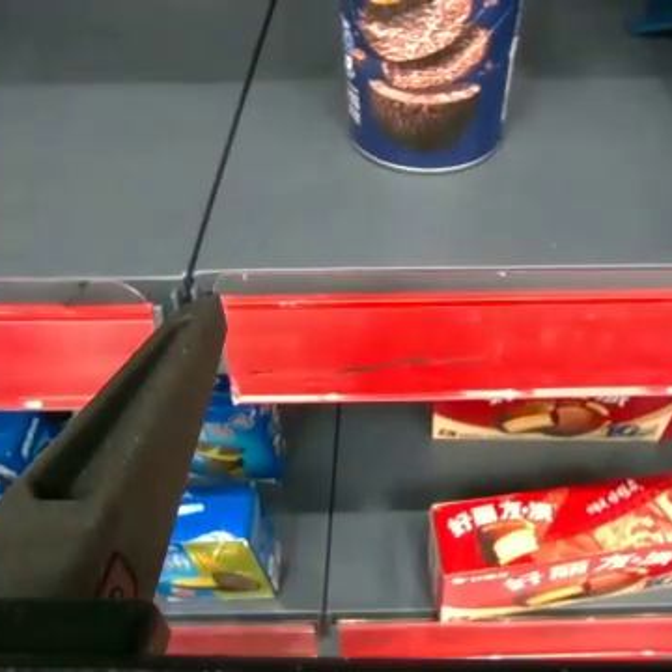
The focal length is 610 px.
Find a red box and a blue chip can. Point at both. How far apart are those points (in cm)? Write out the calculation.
Red box: at (590, 542), depth ~ 46.7 cm
Blue chip can: at (426, 75), depth ~ 21.7 cm
Difference across the image ~ 28.3 cm
Depth difference = 46.7 - 21.7 = 25.0 cm
Total distance = sqrt(difference across the image**2 + depth difference**2) = sqrt(28.3**2 + 25.0**2) = 37.8 cm
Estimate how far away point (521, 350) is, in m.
0.214
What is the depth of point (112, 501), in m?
0.077
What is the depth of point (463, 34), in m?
0.207
